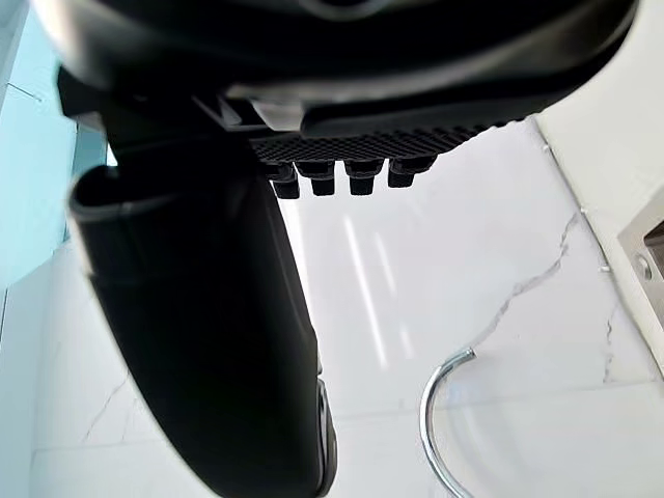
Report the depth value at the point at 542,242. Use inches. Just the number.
20.1
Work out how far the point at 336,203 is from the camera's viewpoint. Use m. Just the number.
0.727
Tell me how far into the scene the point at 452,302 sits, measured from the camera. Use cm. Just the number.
55.5
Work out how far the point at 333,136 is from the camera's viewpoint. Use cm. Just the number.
6.2
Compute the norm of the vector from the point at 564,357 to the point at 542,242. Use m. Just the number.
0.179
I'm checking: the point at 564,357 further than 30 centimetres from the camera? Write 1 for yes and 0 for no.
1
